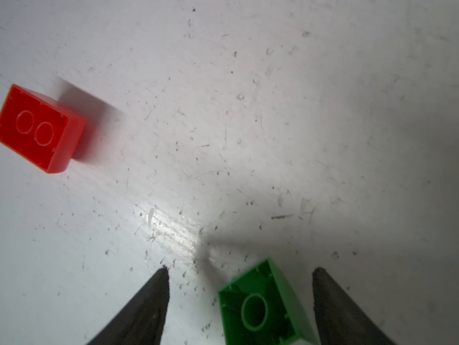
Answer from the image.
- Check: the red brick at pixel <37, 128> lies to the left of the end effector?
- yes
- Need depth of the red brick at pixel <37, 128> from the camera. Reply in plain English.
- That's 11.2cm.
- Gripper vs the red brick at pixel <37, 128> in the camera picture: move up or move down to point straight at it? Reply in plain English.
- Needs to go up.
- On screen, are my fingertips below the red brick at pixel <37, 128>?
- Yes.
